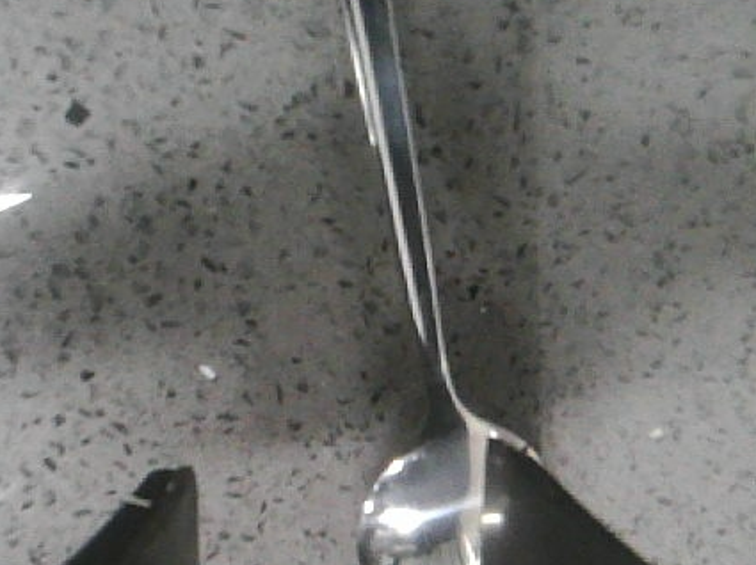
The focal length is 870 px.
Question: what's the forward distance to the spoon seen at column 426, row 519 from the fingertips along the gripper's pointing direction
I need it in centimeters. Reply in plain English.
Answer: The approach depth from the fingertips to the spoon seen at column 426, row 519 is about 3.5 cm.

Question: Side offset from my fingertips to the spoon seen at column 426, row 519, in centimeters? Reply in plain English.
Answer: Taken left-right from the claw, the spoon seen at column 426, row 519 is located 1.4 cm right.

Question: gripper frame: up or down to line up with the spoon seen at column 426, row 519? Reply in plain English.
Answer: For pointing at the spoon seen at column 426, row 519, the required vertical shift in the gripper's frame is down.

